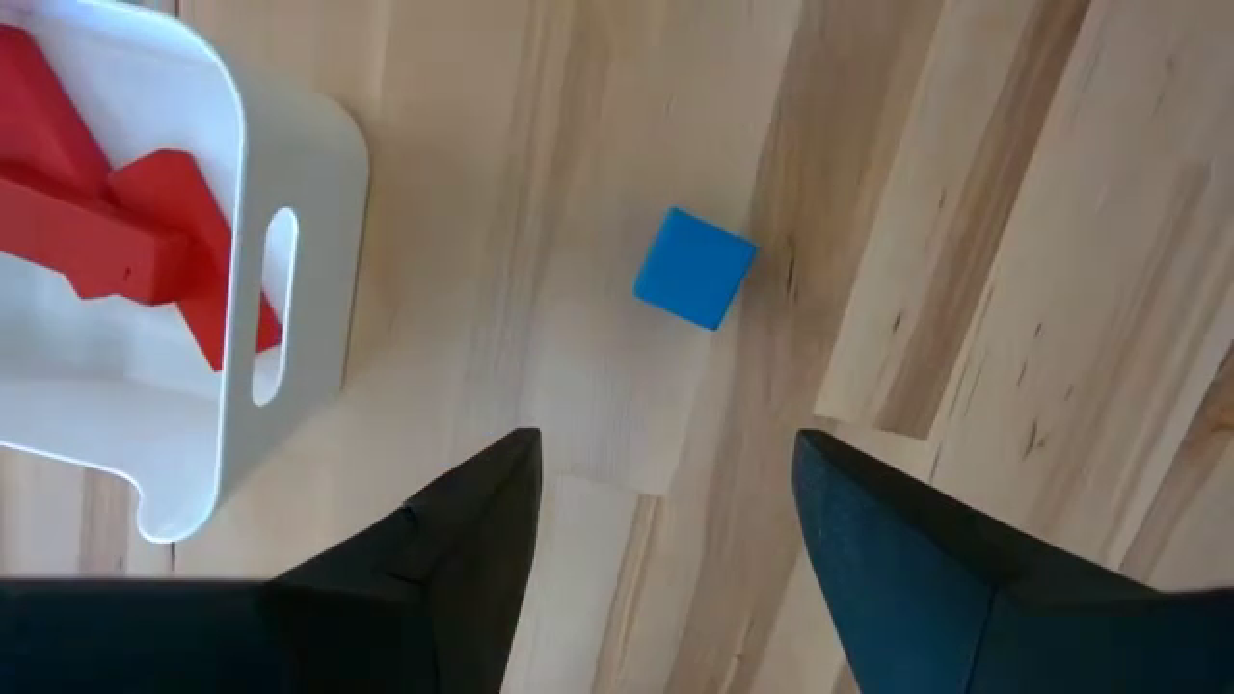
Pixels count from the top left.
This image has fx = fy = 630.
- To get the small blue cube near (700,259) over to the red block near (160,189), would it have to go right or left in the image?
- left
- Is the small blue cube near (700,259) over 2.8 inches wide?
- no
